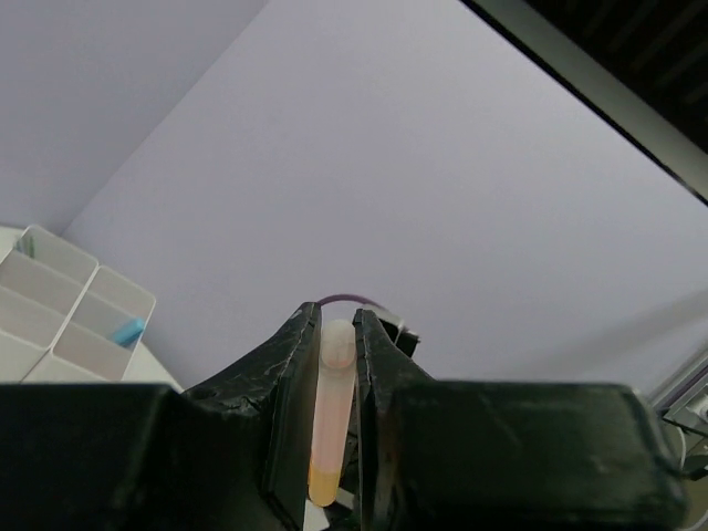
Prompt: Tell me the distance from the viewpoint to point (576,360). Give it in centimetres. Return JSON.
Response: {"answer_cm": 73.5}

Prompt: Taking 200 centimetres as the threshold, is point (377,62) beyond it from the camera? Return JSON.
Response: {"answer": false}

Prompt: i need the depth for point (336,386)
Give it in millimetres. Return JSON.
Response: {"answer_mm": 153}

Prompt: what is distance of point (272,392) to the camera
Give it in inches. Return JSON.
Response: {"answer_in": 3.0}

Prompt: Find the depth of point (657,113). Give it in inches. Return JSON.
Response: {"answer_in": 83.0}

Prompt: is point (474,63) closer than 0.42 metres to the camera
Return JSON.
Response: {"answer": false}

